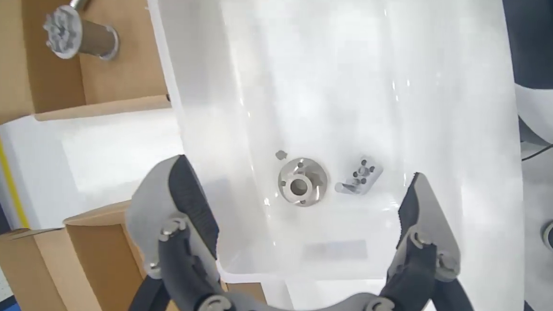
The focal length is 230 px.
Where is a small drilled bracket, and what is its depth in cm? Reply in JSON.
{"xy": [359, 181], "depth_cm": 24.3}
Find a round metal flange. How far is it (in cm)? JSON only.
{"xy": [301, 188], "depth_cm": 25.1}
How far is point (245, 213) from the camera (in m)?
0.274
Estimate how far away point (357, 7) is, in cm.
21.1
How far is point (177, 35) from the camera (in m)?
0.178
